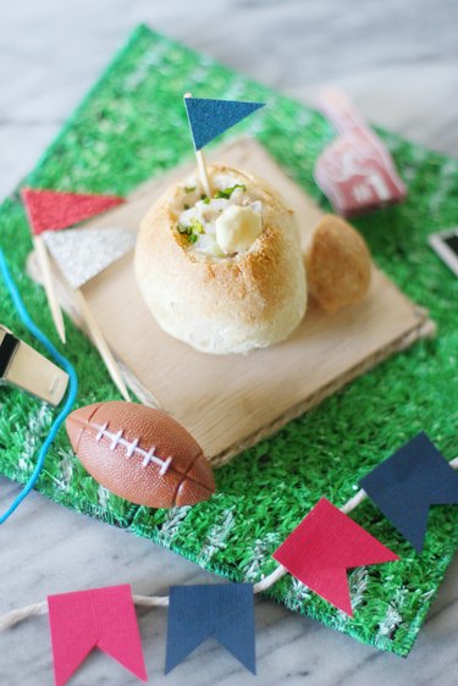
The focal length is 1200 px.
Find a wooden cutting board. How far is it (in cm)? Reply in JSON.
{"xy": [260, 374], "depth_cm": 44.7}
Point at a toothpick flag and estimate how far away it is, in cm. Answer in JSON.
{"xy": [84, 267], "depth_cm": 46.1}
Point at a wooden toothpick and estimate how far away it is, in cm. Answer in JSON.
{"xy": [100, 343], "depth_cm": 44.9}
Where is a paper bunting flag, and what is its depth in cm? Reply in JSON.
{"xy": [330, 553], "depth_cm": 41.5}
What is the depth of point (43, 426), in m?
0.435
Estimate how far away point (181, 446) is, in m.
0.404
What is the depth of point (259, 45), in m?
0.563
